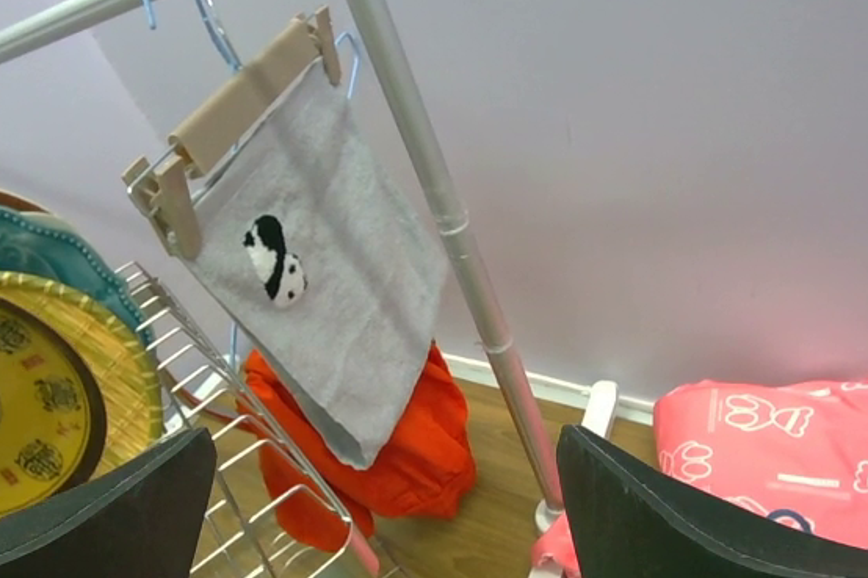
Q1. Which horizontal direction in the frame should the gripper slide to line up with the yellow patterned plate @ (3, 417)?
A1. left

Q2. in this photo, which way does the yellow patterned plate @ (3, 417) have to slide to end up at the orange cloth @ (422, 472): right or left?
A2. right

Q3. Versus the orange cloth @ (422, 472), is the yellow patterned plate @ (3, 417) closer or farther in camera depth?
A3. closer

